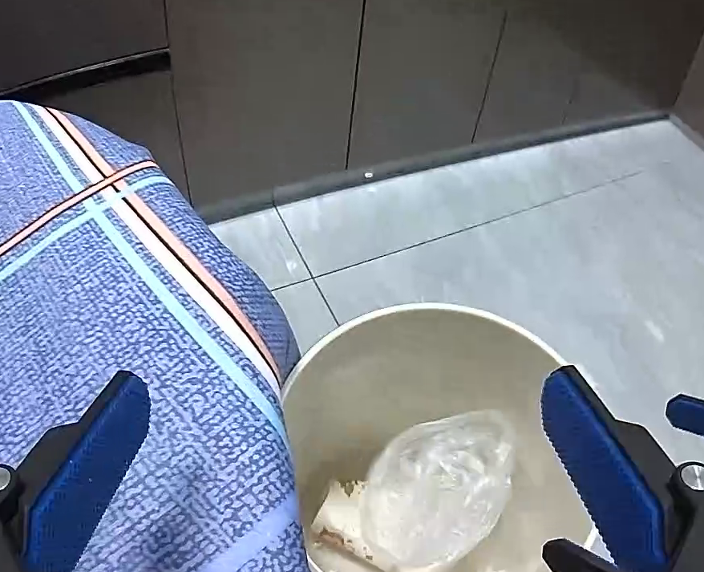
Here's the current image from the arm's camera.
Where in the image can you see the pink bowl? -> I don't see any pink bowl in this image.
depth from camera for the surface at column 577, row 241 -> I'd estimate 1.039m.
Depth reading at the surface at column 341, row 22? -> The camera is 0.742m from the surface at column 341, row 22.
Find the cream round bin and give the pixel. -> column 362, row 346
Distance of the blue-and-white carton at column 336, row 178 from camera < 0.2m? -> No blue-and-white carton in view, so I can't say.
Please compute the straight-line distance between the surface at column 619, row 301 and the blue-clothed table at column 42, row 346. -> That's roughly 1.042m.
